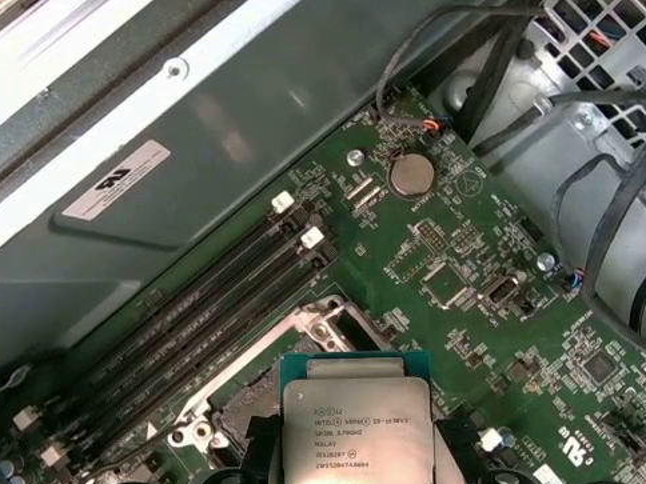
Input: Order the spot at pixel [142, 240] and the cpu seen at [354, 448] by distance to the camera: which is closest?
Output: the cpu seen at [354, 448]
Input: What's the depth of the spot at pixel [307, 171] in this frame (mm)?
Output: 250 millimeters
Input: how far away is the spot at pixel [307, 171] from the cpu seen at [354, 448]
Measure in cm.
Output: 14.0 centimeters
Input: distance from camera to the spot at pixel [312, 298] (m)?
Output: 0.246 meters
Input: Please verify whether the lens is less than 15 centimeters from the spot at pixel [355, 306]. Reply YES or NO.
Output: NO
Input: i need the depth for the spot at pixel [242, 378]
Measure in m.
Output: 0.244 meters
